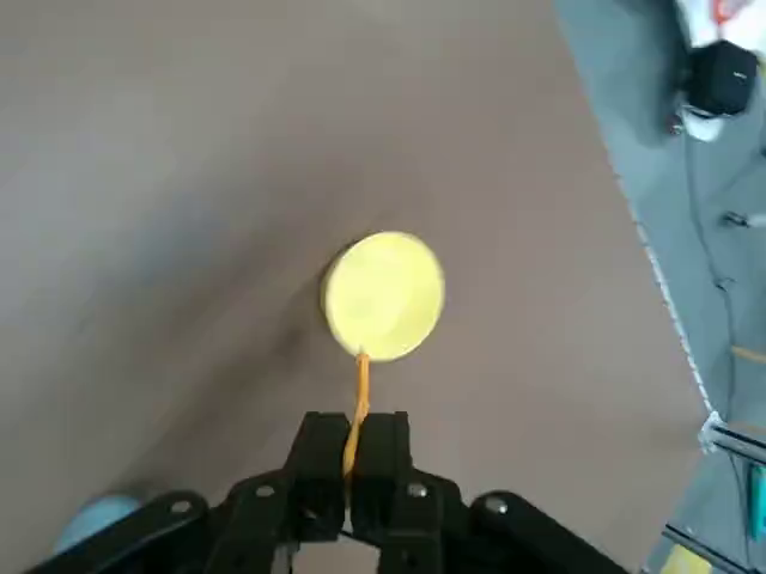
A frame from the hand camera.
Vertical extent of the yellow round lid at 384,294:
4.4 centimeters
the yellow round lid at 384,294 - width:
12.0 centimeters
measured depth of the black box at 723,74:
158.0 centimeters
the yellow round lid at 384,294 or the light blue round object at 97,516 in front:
The light blue round object
